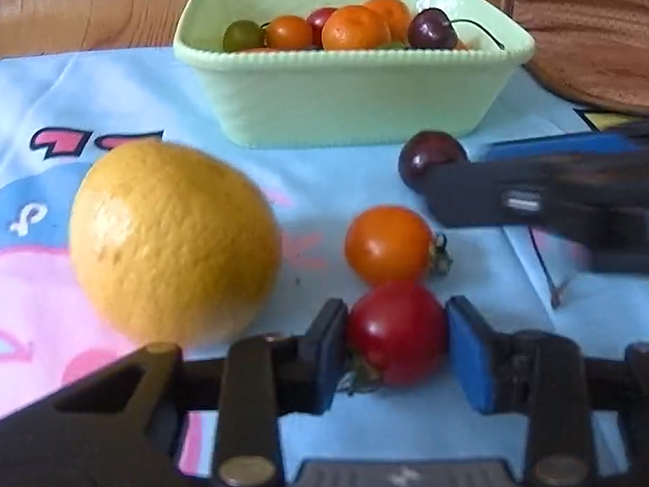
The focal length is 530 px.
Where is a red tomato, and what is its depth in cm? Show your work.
Location: (398, 328)
Endpoints: (364, 359), (440, 303)
Span in pixels = sqrt((440 - 364)^2 + (359 - 303)^2) = 94 px
Actual span: about 2.5 cm
Distance = focal length * actual span / span in pixels = 530 * 2.5 / 94 = 14.1 cm
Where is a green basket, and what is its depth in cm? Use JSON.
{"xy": [348, 104], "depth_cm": 22.8}
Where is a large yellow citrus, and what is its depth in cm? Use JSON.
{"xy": [173, 239], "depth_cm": 12.0}
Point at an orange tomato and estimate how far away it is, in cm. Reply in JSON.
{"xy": [388, 243], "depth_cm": 16.8}
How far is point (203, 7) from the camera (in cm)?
28.3
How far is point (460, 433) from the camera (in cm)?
14.1
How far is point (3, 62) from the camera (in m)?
0.30
